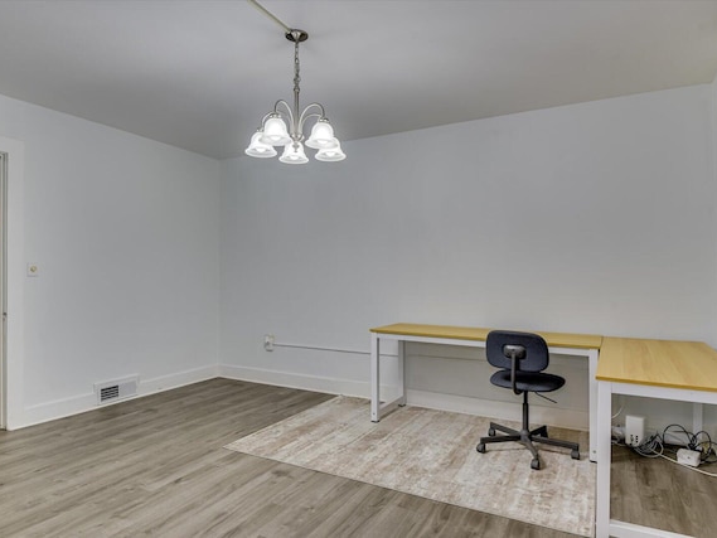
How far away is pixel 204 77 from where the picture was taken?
315cm

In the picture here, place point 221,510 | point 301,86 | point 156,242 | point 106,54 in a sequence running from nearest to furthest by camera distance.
point 221,510, point 106,54, point 301,86, point 156,242

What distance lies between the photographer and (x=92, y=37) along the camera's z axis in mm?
2595

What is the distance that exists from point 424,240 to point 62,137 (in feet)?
10.9

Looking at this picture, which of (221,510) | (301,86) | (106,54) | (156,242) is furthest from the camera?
(156,242)

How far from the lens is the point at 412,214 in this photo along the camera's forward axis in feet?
14.2

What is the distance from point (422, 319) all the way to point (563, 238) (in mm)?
1390

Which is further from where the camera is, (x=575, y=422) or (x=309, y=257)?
(x=309, y=257)

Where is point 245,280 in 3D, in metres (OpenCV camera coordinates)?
(-1.32, 0.13, 5.27)

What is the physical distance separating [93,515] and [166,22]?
2.62 m

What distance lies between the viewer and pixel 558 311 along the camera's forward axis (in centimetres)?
375

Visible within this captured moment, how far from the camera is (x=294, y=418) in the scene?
12.7 ft

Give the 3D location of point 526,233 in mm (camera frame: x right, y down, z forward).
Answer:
(1413, -298, 3881)

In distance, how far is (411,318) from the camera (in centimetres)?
432

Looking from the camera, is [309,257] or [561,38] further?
[309,257]

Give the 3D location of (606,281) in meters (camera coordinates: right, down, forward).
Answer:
(1.93, 0.10, 3.59)

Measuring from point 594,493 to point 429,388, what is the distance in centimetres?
179

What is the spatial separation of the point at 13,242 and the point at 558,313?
4404 mm

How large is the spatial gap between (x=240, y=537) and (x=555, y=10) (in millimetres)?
3041

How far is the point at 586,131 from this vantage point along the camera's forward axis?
12.0 ft

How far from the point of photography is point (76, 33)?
2.55 meters

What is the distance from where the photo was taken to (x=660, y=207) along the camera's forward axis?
3.44 meters

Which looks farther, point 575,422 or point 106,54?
point 575,422
